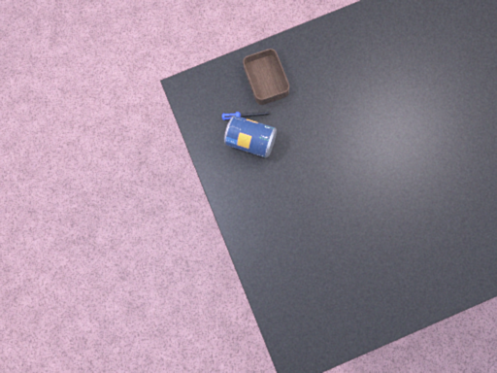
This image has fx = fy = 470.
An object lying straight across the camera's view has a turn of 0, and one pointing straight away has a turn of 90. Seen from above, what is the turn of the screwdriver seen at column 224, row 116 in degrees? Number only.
3
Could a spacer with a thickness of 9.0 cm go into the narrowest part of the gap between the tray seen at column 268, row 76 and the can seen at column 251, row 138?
no
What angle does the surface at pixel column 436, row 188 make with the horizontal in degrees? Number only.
0
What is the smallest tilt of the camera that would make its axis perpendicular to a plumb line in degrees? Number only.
75
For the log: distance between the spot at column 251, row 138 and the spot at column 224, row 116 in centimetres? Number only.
11.9
